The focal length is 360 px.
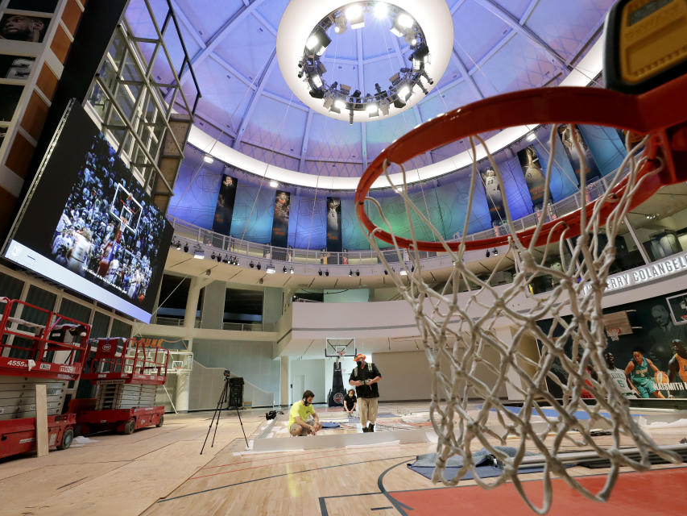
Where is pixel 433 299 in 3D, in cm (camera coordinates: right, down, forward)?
(67, 31, 261)

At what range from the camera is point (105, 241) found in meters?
6.95

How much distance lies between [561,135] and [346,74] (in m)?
9.04

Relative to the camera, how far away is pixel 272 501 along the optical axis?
2590mm

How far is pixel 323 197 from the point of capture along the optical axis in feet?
65.6

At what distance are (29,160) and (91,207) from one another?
1.07m

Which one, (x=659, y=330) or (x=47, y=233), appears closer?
(x=47, y=233)

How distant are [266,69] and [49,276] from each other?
12243 millimetres

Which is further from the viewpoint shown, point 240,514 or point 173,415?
point 173,415

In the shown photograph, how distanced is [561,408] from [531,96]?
1300 millimetres

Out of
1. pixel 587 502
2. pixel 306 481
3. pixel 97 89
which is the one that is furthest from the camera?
pixel 97 89

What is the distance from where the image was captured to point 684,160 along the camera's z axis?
1617mm

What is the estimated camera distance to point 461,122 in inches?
65.9

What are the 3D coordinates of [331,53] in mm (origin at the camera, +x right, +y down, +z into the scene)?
(-485, -8551, 14990)

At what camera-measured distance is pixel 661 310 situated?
9.35m

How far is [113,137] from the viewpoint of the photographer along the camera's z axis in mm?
8243

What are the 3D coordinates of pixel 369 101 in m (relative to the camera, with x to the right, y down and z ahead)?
(0.85, -5.09, 11.59)

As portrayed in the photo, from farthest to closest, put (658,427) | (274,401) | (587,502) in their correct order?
(274,401) > (658,427) > (587,502)

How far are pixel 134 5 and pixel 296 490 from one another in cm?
1468

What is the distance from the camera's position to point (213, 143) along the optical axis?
1495 cm

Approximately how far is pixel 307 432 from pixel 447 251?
15.6 ft

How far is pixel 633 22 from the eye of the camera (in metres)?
1.50

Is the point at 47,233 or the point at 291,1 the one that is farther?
the point at 291,1
